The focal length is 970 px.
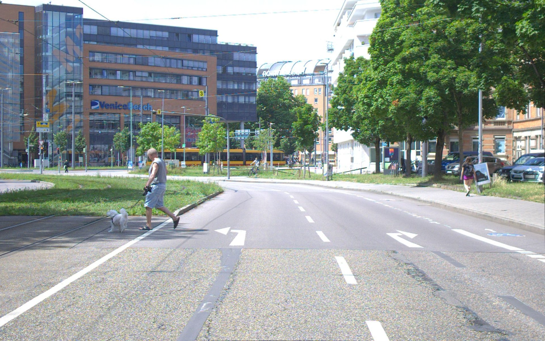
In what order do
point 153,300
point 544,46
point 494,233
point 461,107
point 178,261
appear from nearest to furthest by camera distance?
point 153,300 → point 178,261 → point 494,233 → point 544,46 → point 461,107

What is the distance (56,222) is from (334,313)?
13.3 metres

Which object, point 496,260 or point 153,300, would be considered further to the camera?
point 496,260

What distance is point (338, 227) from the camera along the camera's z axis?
71.8 ft

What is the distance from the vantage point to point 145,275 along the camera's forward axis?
41.2 ft

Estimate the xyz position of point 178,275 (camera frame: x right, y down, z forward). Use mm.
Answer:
(-1191, 1395, 12623)

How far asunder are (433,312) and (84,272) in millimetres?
5139

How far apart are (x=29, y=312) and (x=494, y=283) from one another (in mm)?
5886

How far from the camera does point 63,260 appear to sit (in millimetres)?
14269

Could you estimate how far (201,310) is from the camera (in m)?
9.86

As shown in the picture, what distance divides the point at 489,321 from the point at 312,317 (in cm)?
173

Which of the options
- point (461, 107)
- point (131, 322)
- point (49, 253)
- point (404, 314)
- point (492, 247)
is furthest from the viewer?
point (461, 107)

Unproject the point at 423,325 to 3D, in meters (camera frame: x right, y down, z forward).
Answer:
(1.46, 1.50, 9.28)

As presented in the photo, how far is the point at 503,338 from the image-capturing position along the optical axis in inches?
340

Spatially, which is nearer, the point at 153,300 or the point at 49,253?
the point at 153,300

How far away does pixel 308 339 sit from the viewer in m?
8.43

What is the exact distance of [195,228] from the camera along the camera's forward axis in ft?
67.2

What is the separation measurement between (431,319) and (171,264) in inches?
203

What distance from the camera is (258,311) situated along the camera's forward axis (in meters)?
9.81

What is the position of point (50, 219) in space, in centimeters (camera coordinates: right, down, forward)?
(-523, 123, 2315)

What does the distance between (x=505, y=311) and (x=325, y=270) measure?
141 inches

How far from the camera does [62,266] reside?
1339 cm

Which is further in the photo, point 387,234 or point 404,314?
point 387,234
